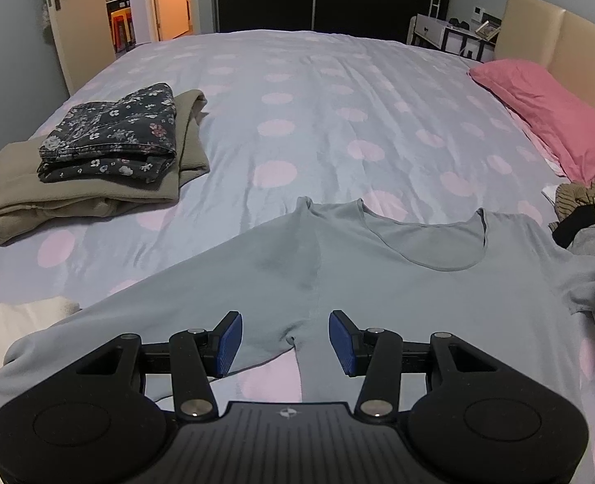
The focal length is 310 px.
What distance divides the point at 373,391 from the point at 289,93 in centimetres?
72.3

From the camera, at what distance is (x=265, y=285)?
0.337 metres

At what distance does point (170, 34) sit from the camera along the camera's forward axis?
2.680 metres

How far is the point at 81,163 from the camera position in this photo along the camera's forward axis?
0.351 meters

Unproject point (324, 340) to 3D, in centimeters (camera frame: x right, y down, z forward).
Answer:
(2.7, 10.0, 29.8)

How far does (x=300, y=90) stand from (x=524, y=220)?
577 millimetres

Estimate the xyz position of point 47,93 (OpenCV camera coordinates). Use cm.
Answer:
(-143.3, -86.8, 116.5)

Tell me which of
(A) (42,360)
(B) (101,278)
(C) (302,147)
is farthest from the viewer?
(C) (302,147)

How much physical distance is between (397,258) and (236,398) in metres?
0.251

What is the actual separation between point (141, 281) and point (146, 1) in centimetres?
352.0

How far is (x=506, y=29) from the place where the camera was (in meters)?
1.071

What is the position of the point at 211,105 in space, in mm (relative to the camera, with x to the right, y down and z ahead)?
(-194, -310, 625)

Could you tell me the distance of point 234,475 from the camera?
0.134ft

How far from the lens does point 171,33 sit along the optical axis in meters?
2.683

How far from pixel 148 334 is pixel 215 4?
2.344 m

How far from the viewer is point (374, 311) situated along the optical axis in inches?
12.72

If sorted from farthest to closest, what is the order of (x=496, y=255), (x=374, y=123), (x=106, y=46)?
(x=106, y=46)
(x=374, y=123)
(x=496, y=255)

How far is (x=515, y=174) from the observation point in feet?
1.782

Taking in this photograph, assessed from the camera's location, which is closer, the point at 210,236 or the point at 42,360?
the point at 42,360

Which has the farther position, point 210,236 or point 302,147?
point 302,147

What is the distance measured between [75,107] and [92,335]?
1.412ft

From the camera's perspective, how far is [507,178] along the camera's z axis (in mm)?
528

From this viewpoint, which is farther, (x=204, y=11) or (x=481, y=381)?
(x=204, y=11)
